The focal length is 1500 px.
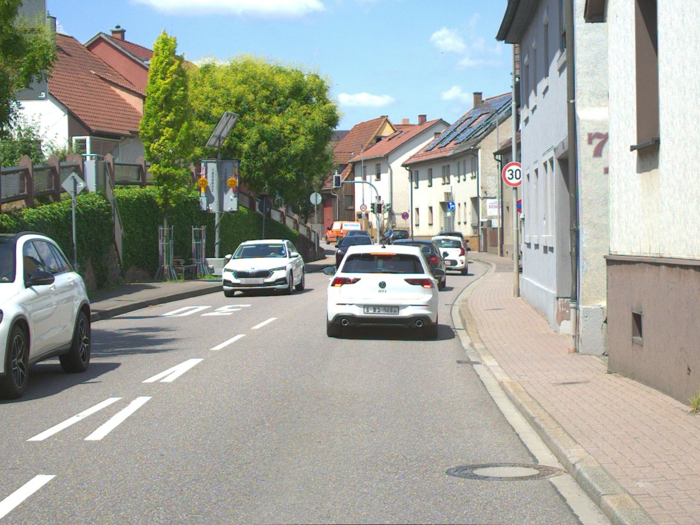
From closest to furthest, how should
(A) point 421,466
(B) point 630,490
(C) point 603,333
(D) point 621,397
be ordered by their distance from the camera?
(B) point 630,490
(A) point 421,466
(D) point 621,397
(C) point 603,333

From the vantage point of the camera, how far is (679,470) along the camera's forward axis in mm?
9393

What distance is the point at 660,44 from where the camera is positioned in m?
14.6

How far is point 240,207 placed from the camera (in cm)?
5250

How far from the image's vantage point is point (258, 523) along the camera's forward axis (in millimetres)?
8163

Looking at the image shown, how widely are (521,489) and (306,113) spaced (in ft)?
172

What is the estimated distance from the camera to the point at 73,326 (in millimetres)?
16377

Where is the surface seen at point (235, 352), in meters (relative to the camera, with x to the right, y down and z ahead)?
(-1.55, 1.20, 20.24)

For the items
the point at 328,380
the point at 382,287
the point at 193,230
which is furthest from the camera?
the point at 193,230

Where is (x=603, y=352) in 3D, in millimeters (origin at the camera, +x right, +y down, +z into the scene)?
(3336, 1179, 19693)

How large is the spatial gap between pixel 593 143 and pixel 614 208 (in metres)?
0.89

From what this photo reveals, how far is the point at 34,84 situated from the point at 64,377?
8.30 metres

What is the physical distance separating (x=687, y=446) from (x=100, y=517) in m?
4.30

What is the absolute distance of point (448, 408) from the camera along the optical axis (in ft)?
45.5

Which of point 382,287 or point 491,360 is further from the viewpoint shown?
point 382,287

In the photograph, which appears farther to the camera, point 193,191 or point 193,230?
point 193,230

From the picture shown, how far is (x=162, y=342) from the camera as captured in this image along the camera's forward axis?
2250cm

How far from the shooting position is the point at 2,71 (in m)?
22.0

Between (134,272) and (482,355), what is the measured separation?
23013 millimetres

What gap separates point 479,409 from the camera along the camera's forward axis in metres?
13.8

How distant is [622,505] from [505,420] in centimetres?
468

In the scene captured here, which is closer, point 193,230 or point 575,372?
point 575,372

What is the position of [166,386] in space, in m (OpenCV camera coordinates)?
(-1.90, 1.28, 15.59)
